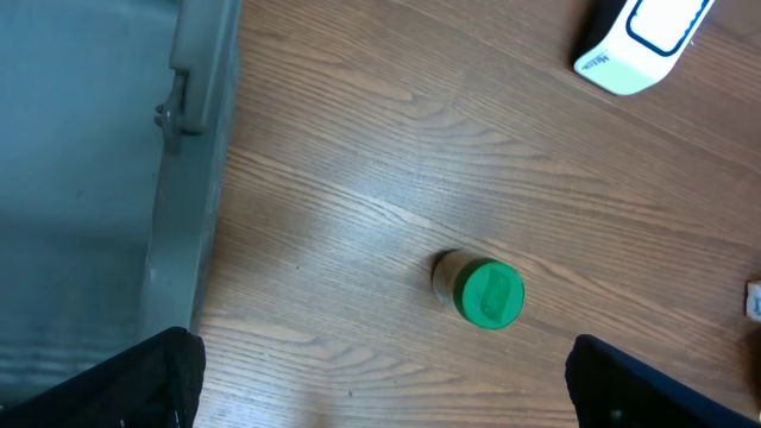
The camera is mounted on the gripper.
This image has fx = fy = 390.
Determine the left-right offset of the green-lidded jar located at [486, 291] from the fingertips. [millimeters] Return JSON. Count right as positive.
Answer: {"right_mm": 98}
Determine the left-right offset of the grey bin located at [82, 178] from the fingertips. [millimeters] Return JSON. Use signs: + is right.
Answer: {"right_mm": -278}
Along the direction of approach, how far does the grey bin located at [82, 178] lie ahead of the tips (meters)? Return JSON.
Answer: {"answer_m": 0.261}
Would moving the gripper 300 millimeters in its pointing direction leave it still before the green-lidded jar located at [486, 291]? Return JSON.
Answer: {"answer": false}
